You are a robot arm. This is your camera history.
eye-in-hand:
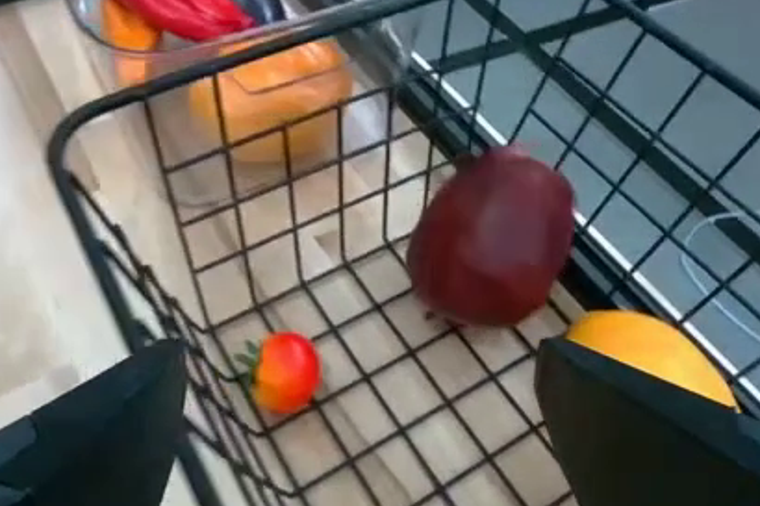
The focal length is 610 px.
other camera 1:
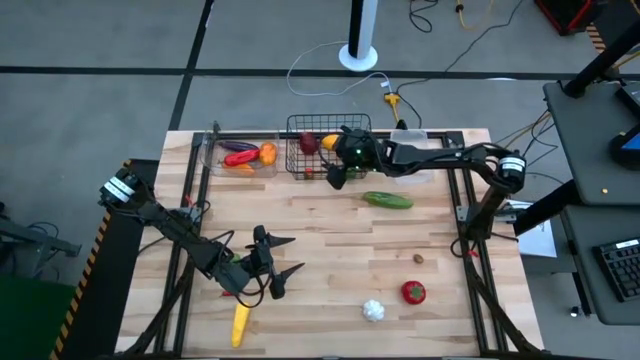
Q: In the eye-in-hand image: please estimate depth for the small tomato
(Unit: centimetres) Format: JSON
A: {"estimate_cm": 24.3}
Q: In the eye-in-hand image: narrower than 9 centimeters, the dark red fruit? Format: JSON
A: {"estimate": true}
